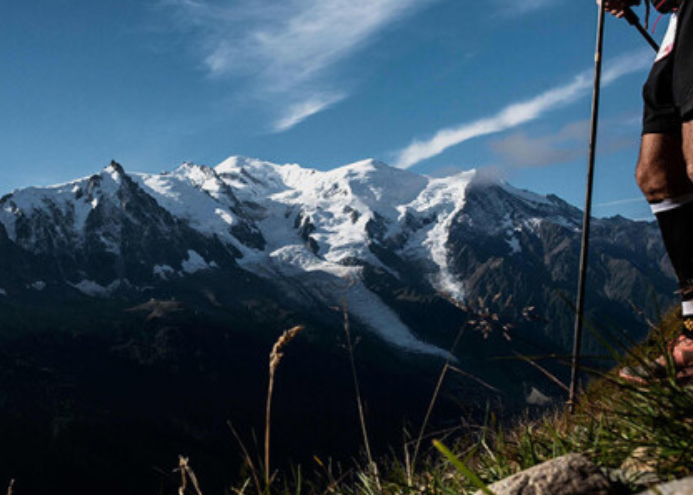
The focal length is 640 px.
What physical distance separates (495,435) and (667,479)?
1400 millimetres

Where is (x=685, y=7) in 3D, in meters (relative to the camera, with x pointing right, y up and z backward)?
(2.14, 1.51, -4.31)

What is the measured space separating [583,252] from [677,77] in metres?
1.70

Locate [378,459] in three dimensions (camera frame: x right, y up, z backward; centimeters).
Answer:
(22, -149, -443)

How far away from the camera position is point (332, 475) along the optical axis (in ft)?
13.6

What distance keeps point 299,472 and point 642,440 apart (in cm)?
193

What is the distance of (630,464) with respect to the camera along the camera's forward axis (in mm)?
2757

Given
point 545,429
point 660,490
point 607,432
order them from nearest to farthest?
1. point 660,490
2. point 607,432
3. point 545,429

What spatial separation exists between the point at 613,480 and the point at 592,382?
4.32m

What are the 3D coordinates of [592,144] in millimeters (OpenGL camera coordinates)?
(2099, 875, -5728)

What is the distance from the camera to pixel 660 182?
15.8 ft

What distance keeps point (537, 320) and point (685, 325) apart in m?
1.62

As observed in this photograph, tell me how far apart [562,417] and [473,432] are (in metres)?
0.91

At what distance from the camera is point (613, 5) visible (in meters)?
5.44

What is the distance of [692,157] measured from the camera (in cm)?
421

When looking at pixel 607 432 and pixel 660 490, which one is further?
pixel 607 432

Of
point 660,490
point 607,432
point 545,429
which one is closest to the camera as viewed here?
point 660,490

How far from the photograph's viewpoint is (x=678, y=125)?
4.68m

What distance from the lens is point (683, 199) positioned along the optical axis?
476cm

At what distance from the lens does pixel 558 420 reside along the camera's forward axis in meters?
4.53

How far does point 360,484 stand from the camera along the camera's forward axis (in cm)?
382

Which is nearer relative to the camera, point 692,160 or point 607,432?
point 607,432
